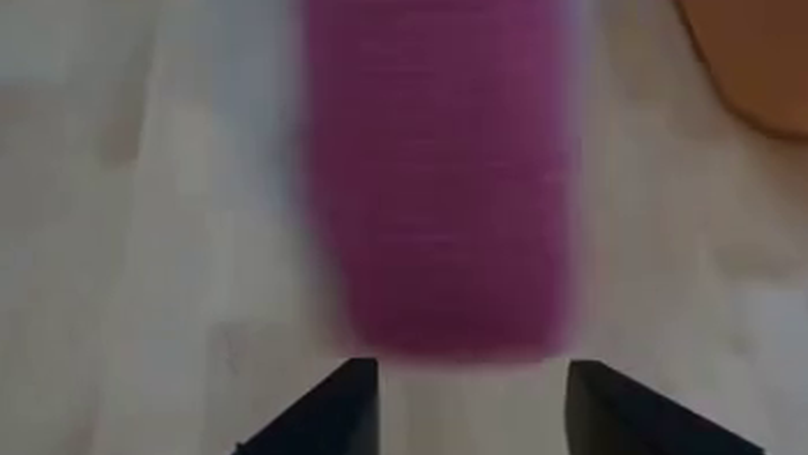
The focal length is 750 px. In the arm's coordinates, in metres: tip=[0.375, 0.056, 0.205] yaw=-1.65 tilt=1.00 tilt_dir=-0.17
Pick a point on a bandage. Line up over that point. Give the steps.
Bandage: at (432, 116)
Where the gripper would land: (476, 387)
Error right in the image ≈ -0.013 m
Error up in the image ≈ 0.020 m
Image right, in the arm's axes = (cos(yaw), sin(yaw)) = (cos(-1.65), sin(-1.65)) = (-0.079, -0.997)
Image up, in the arm's axes = (-sin(yaw), cos(yaw)) = (0.997, -0.079)
Move = error right × image right + error up × image up = -0.013 × (-0.079, -0.997) + 0.020 × (0.997, -0.079) = (0.021, 0.011) m
Goal = tip + move = (0.375, 0.056) + (0.021, 0.011) = (0.396, 0.067) m
Distance to move = √(0.021² + 0.011²) = 0.024 m
Lined up before the move (within 0.02 m)? 0.024 ≥ 0.02, so no
